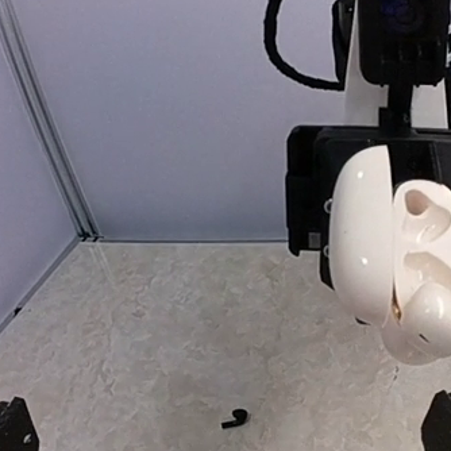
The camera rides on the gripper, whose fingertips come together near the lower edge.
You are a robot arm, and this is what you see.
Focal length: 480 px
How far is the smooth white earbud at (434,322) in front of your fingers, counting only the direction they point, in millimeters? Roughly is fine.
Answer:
14
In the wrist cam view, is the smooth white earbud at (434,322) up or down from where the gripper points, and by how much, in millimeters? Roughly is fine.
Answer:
up by 17
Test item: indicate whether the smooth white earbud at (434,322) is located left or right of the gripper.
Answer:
right
